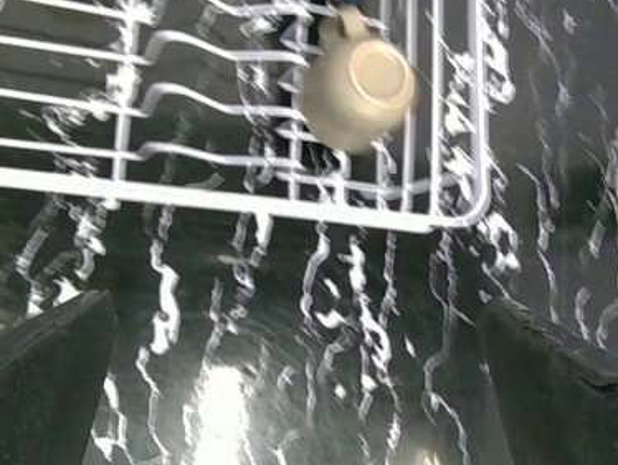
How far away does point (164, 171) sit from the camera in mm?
409

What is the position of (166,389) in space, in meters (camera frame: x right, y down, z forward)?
(-0.087, 0.095, 0.390)

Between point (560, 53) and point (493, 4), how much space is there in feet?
0.237

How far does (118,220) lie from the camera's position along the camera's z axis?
396 mm

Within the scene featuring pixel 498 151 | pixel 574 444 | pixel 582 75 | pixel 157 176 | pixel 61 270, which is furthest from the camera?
pixel 582 75

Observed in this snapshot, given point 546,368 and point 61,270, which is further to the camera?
point 61,270

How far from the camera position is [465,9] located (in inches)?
19.94

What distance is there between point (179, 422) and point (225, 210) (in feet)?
0.442

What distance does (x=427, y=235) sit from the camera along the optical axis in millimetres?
465

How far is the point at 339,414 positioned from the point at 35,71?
28.9 cm

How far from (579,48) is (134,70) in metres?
0.366

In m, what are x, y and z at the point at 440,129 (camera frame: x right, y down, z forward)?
(0.098, -0.076, 0.479)

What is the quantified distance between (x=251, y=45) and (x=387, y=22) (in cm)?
10.9

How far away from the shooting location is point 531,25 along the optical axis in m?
0.526

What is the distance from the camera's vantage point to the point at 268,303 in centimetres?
41.9

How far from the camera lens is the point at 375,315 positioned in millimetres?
443

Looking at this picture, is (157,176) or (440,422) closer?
(157,176)

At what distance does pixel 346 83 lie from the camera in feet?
1.235

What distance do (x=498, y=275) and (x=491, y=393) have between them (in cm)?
8.6

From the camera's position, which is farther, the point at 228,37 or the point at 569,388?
the point at 228,37

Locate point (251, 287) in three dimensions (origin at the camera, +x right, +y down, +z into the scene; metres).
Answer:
(-0.037, 0.035, 0.417)

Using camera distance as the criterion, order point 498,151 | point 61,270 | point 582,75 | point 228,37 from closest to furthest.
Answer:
1. point 61,270
2. point 228,37
3. point 498,151
4. point 582,75

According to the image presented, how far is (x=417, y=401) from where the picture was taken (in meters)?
0.443
